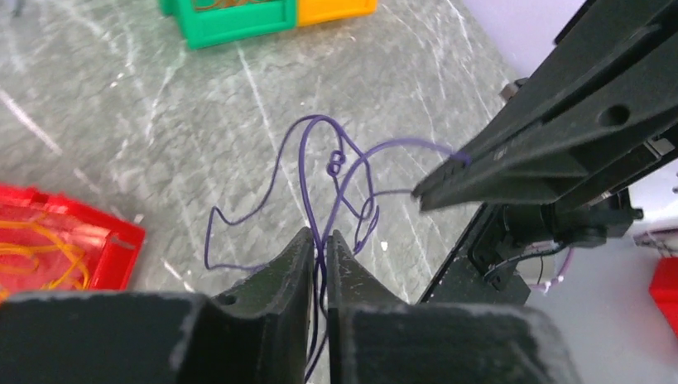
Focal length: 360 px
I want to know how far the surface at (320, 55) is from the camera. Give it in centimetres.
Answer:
42.6 centimetres.
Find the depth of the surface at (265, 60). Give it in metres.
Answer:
I'd say 0.388 metres.
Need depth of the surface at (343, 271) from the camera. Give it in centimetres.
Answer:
Approximately 9.5 centimetres.
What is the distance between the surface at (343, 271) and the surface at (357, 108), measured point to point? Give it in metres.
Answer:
About 0.357 metres apart.
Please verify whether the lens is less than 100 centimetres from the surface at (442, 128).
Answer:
yes
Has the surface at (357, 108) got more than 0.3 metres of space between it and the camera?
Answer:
yes
